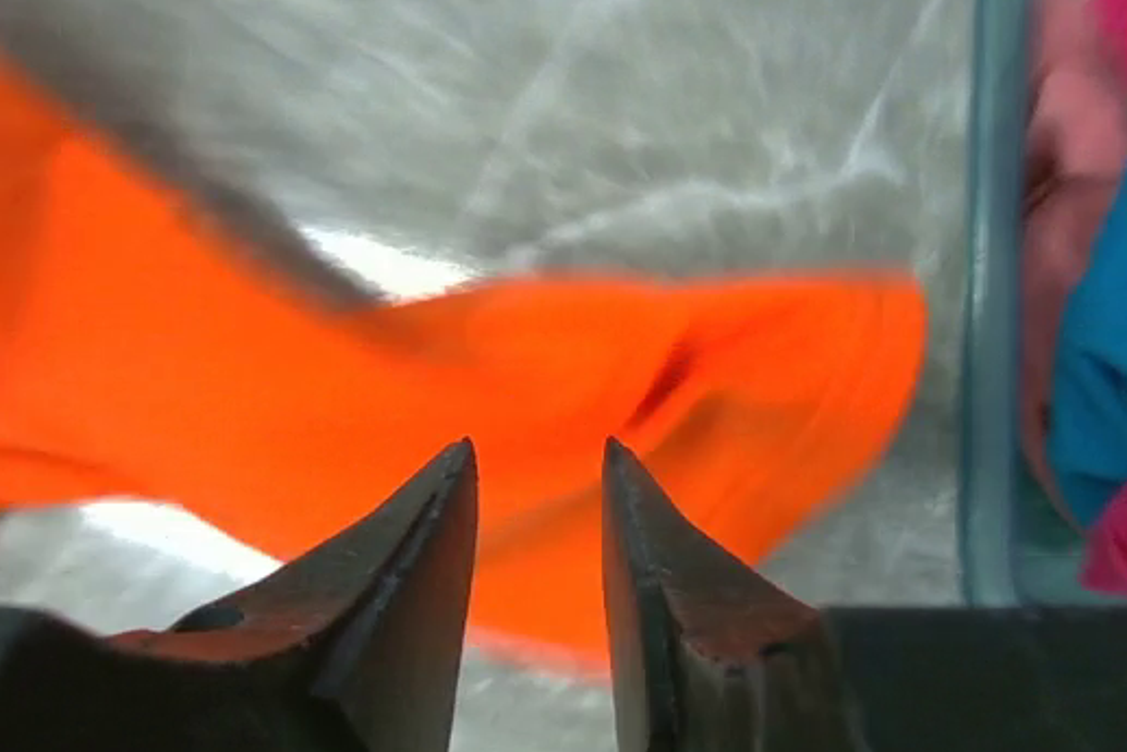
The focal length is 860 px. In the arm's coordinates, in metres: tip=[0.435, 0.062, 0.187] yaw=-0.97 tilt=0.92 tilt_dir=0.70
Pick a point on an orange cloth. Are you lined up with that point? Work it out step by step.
Orange cloth: pixel (62, 343)
Where the gripper would land if lowered straight down: (613, 428)
Offset right in the image: about -0.215 m
Offset up in the image: about 0.031 m
Image right, in the arm's axes = (cos(yaw), sin(yaw)) = (cos(-0.97), sin(-0.97)) = (0.565, -0.825)
Image up, in the arm's axes = (-sin(yaw), cos(yaw)) = (0.825, 0.565)
Move = offset right * image right + offset up * image up = -0.215 * (0.565, -0.825) + 0.031 * (0.825, 0.565) = (-0.096, 0.195) m
New position = tip + move = (0.435, 0.062) + (-0.096, 0.195) = (0.339, 0.257) m
Distance to move = sqrt((-0.096)^2 + 0.195^2) = 0.217 m
Lined up (within 0.02 m)? 0.217 >= 0.02, so no
